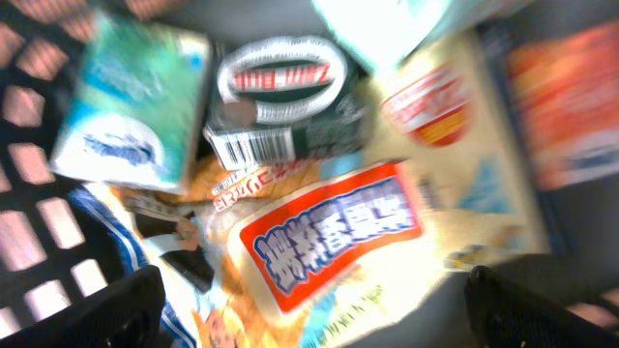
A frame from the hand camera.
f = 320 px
what move, relative to the hand itself, reaches the green packet at <126, 143>
Measure in meters.
0.086 m left / 0.021 m up / 0.066 m forward
